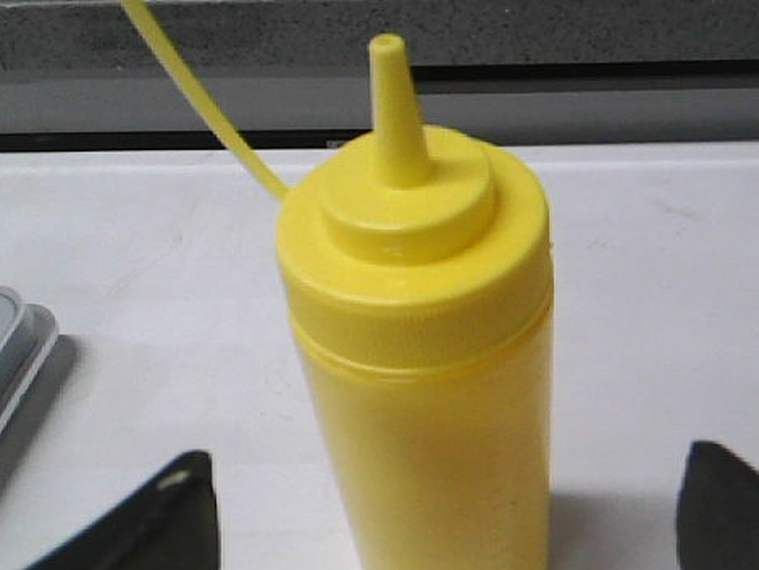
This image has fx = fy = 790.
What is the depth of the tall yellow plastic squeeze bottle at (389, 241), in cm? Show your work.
True span ≈ 6.0 cm
Edge pixels: (286, 291), (532, 173)
Apparent span = sqrt((532 - 286)^2 + (291 - 173)^2) = 273 px
Distance = focal length * true span / apparent span = 790 * 6.0 / 273 = 17.4 cm
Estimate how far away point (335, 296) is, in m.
0.157
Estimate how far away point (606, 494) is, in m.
0.304
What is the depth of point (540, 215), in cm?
17.0
